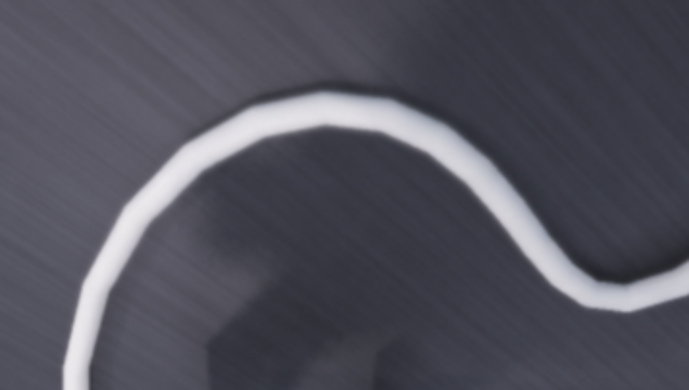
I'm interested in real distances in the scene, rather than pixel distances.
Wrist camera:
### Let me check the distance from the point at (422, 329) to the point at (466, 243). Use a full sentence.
The point at (466, 243) lies at a distance from the point at (422, 329) of about 18mm.

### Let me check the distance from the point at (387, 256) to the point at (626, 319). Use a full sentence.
The point at (626, 319) lies at a distance from the point at (387, 256) of about 42mm.

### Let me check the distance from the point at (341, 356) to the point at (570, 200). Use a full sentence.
The point at (570, 200) lies at a distance from the point at (341, 356) of about 46mm.

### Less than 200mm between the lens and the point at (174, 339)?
Yep.

